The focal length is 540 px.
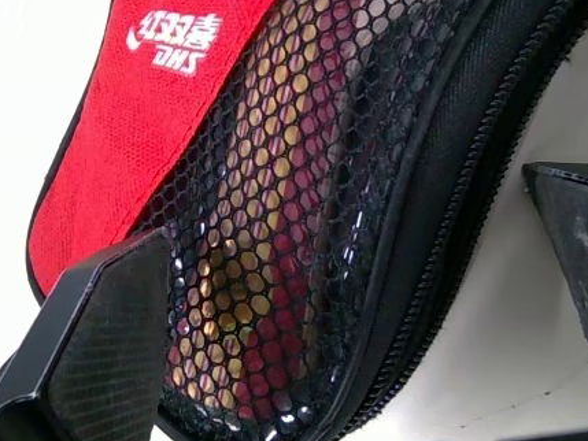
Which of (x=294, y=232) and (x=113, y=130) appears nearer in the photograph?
(x=294, y=232)

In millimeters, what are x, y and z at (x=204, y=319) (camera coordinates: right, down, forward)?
(-18, 20, 109)

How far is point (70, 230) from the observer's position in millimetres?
148

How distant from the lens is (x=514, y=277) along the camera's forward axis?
0.324 ft

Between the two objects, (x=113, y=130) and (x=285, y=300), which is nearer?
(x=285, y=300)

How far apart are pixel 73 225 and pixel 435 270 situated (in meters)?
0.103

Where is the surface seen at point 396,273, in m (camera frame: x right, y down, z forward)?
(0.016, 0.008, 0.086)

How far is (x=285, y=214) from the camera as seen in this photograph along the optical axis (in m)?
0.101

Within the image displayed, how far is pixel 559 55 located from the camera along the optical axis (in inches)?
3.53

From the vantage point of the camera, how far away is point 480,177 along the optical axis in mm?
88

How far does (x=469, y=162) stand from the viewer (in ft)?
0.286

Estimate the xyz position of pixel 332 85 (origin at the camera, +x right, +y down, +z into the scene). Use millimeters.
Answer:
(7, -26, 101)

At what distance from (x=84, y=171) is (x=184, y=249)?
53 millimetres

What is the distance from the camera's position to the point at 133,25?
0.142 metres

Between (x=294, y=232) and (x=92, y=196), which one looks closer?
(x=294, y=232)

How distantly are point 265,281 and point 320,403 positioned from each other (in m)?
0.024

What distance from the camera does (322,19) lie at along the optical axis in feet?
0.351

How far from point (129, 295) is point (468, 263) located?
0.200 ft

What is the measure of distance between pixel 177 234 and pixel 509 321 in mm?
68

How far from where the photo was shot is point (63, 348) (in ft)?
0.214
